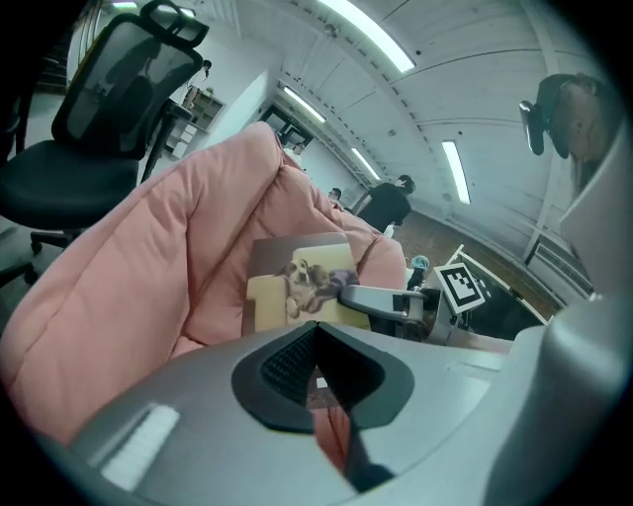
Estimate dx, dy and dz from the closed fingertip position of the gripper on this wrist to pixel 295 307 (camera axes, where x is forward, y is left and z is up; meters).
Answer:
(0.053, 0.031, -0.009)

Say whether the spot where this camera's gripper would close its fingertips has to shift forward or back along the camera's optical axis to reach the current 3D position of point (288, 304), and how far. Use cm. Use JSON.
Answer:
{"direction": "forward", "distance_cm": 5.5}

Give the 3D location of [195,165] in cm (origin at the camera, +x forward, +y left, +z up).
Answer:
(17.6, 18.7, 13.6)

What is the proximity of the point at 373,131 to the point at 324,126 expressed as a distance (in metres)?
1.62

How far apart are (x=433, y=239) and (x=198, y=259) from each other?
4.34 metres

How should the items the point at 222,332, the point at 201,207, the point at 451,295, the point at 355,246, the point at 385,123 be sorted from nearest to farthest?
the point at 451,295 → the point at 201,207 → the point at 222,332 → the point at 355,246 → the point at 385,123

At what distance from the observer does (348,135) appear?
11.215 feet

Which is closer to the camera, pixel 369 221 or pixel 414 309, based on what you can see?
pixel 414 309

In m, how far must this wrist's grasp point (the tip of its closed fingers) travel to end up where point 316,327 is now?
0.01

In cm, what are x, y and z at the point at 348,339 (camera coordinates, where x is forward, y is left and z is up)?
(8.1, -2.0, -5.2)

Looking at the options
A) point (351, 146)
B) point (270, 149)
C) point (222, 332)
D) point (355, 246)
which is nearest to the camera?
point (222, 332)

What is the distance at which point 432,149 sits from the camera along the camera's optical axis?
6.456 feet

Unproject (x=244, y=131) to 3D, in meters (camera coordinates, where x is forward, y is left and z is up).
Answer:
(0.246, 0.148, 0.253)

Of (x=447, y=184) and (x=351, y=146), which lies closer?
(x=447, y=184)

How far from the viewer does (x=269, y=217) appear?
33.5 centimetres

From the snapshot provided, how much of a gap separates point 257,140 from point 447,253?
13.345 ft

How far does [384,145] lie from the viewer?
2963 mm

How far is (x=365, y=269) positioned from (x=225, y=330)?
408mm

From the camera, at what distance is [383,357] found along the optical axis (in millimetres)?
61

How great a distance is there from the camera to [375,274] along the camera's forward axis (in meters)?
0.44

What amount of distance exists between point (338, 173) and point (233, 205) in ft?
16.75

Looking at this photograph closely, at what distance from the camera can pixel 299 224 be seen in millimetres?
355

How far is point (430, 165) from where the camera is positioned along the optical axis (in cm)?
234.7

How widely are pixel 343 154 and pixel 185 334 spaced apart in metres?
5.47

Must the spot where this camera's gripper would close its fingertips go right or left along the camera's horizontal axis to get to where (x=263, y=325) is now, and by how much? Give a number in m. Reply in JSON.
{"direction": "left", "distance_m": 0.066}

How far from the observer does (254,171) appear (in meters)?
0.27

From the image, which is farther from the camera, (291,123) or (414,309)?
(291,123)
